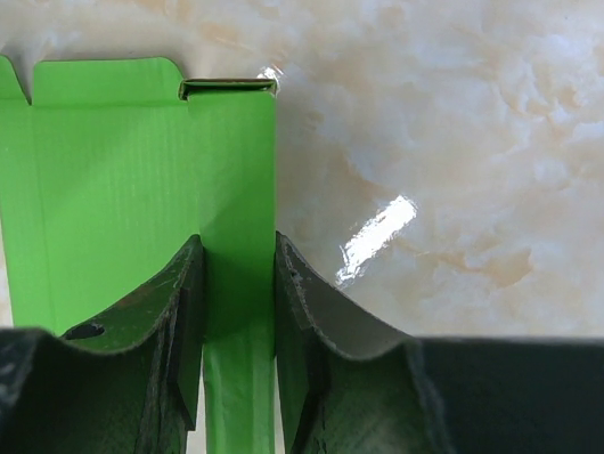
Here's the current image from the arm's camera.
In the photo, the green sheet at pixel (x=114, y=169) is found to the left of the gripper.
